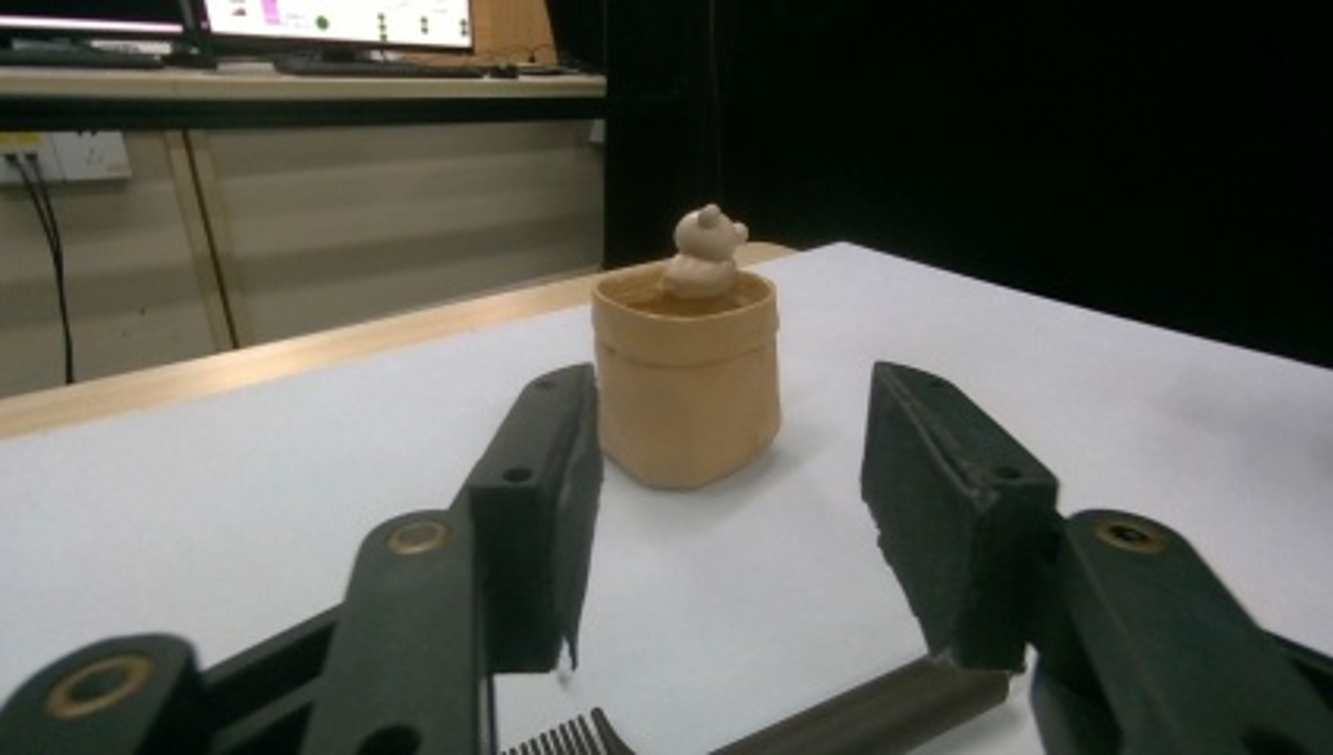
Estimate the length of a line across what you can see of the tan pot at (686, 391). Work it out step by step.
Actual size ≈ 8.1 cm
Edges: (685, 303), (685, 486)
Apparent size = 486 - 303 = 183 px
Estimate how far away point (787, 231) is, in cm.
126.2
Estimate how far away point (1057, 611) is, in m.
0.067
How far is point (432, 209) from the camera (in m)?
1.504
